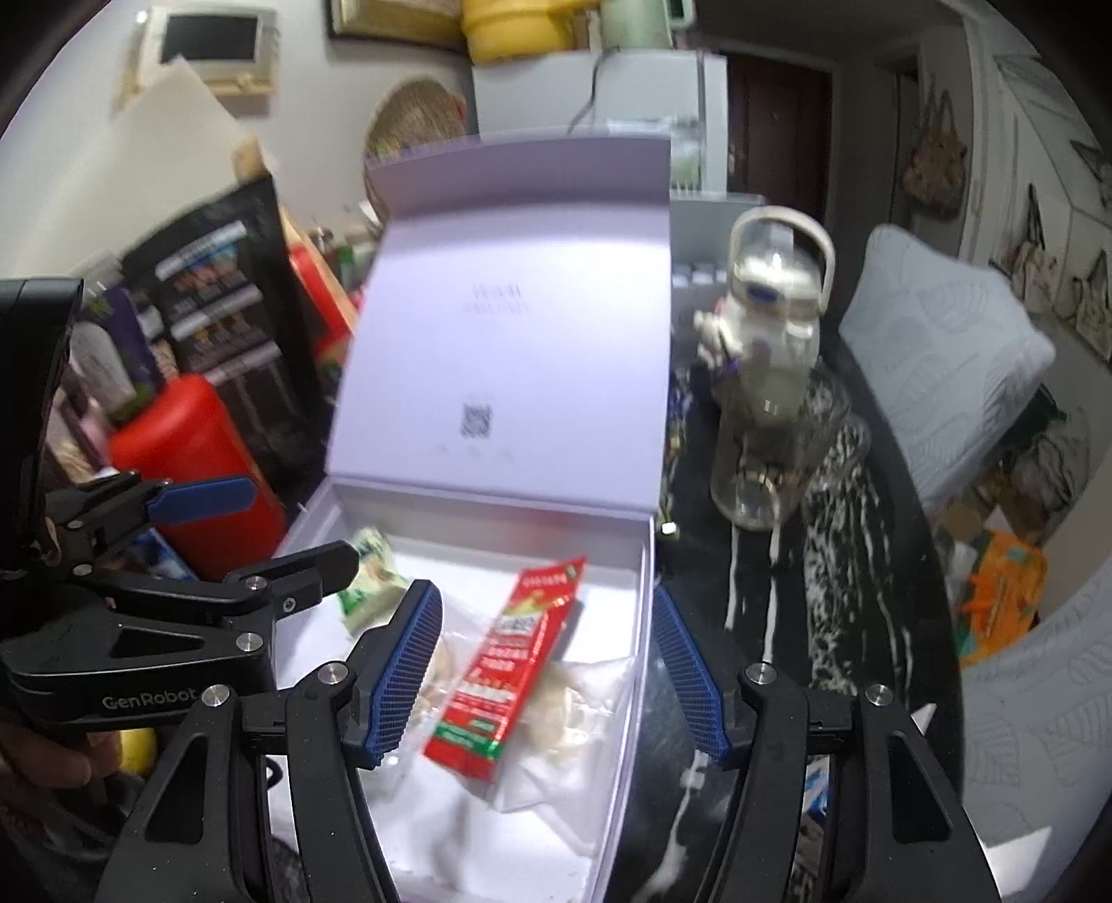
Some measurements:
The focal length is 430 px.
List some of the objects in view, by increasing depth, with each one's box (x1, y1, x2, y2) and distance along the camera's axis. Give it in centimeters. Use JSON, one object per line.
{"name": "clear plastic snack package", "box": [473, 657, 634, 856], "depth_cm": 16.3}
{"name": "red snack packet", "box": [425, 557, 587, 781], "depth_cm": 17.6}
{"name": "white cardboard box", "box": [275, 136, 671, 903], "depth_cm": 25.3}
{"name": "clear plastic water bottle", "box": [719, 207, 834, 424], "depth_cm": 27.6}

